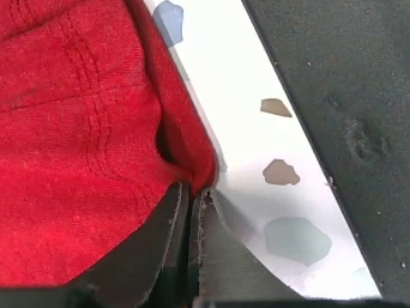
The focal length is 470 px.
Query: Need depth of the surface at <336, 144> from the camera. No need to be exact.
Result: That's 14 centimetres.
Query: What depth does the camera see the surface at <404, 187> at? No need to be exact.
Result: The surface at <404, 187> sits about 13 centimetres away.
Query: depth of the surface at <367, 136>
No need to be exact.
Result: Roughly 13 centimetres.
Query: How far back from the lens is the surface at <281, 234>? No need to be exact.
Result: 15 centimetres from the camera.
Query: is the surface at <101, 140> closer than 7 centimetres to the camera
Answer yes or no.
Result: no
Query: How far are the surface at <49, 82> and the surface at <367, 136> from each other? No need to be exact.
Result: 10 centimetres
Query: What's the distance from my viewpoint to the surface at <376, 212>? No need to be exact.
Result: That's 14 centimetres.
